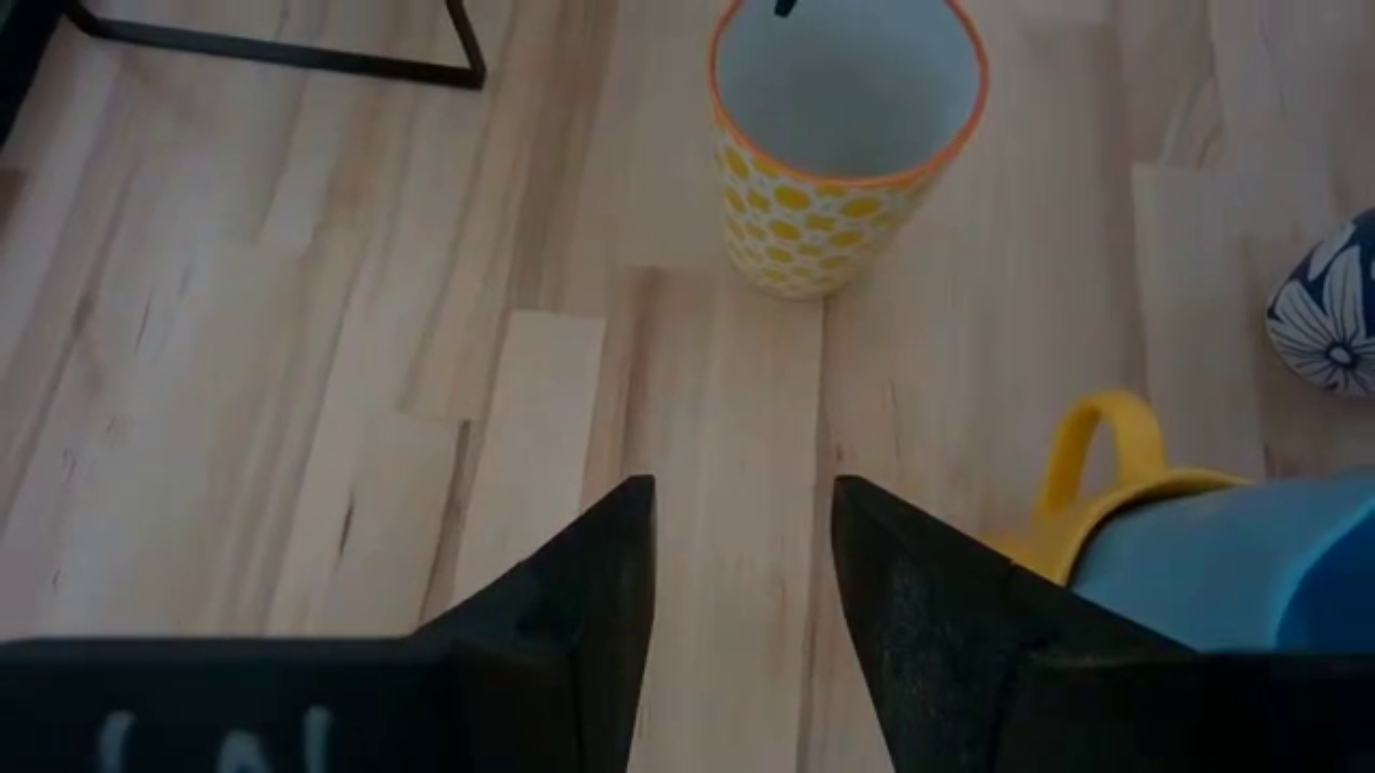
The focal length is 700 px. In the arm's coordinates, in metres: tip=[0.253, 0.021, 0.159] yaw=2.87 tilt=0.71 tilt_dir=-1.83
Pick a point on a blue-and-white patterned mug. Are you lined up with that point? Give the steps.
Blue-and-white patterned mug: at (1320, 312)
Spot straight below the gripper: (728, 597)
Error right in the picture ≈ 0.235 m
Error up in the picture ≈ 0.103 m
Picture right, in the arm's axes = (cos(yaw), sin(yaw)) = (cos(2.87), sin(2.87)) = (-0.963, 0.268)
Picture up, in the arm's axes = (-sin(yaw), cos(yaw)) = (-0.268, -0.963)
Move = error right * picture right + error up * picture up = 0.235 * (-0.963, 0.268) + 0.103 * (-0.268, -0.963) = (-0.254, -0.036) m
New position = tip + move = (0.253, 0.021) + (-0.254, -0.036) = (-0.001, -0.015) m
Length of the move = sqrt((-0.254)^2 + (-0.036)^2) = 0.257 m
Lined up (within 0.02 m)? 0.257 >= 0.02, so no
